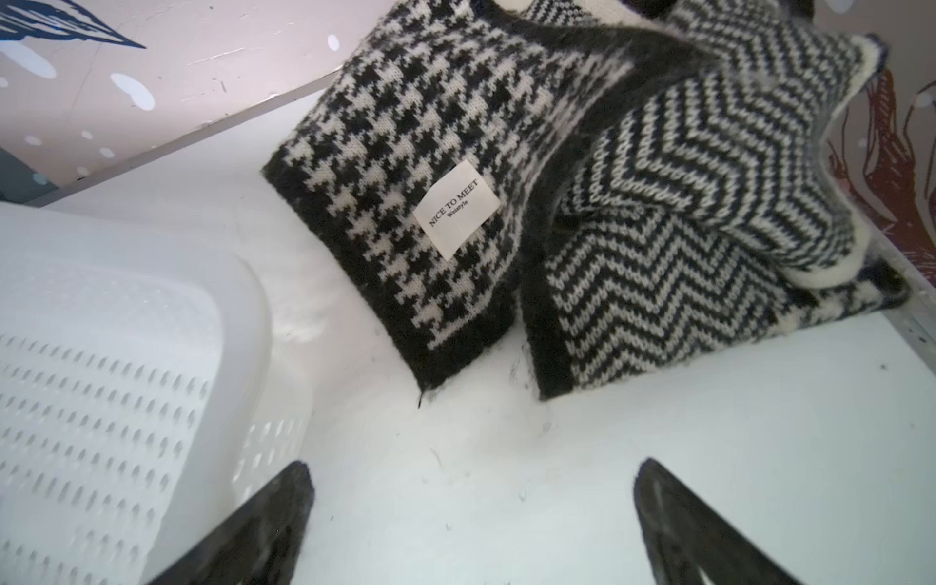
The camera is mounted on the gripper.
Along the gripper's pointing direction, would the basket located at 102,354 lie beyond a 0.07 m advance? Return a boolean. true
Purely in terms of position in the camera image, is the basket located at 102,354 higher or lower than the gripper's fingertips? higher
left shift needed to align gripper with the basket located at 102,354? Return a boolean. true
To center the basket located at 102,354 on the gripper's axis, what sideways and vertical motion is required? left 0.232 m and down 0.038 m
